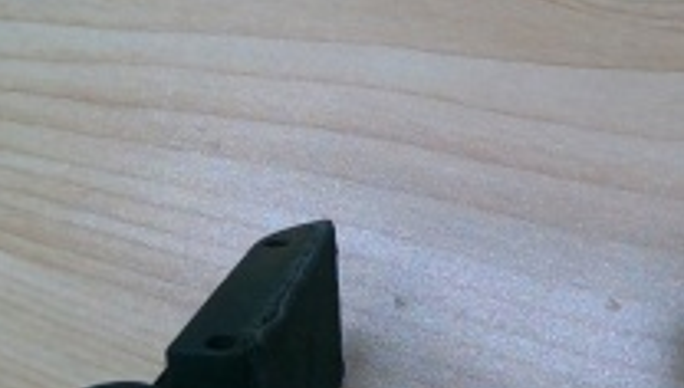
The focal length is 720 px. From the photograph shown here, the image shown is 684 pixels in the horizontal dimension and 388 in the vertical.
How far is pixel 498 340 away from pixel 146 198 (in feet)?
0.213

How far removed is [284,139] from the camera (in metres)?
0.133

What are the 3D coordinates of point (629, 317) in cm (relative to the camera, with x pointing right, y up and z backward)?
(4.4, -1.9, -10.3)

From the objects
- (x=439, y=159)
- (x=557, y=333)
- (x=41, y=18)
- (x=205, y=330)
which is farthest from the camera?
(x=41, y=18)

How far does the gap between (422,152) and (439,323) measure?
0.033 metres

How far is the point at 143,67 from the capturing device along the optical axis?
0.148m

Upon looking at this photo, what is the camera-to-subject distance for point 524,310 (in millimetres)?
107

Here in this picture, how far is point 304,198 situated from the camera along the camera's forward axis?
12.5 centimetres

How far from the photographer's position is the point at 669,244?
0.109 meters

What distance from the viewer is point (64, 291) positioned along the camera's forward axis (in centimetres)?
12.2

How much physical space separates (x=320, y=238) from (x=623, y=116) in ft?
0.217

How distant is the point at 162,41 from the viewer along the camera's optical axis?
15.1cm

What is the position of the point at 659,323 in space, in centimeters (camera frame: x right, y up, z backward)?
(4.8, -2.0, -10.2)

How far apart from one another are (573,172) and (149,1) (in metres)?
0.094

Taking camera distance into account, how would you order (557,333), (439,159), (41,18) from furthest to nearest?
(41,18) → (439,159) → (557,333)

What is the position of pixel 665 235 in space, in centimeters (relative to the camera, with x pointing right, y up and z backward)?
(5.3, -0.7, -11.0)

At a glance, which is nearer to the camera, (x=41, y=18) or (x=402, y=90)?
(x=402, y=90)

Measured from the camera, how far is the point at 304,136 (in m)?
0.133

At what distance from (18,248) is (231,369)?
0.075 meters

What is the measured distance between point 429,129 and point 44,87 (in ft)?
0.242

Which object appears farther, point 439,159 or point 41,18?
point 41,18

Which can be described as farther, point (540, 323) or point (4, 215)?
point (4, 215)

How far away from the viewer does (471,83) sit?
13.4cm
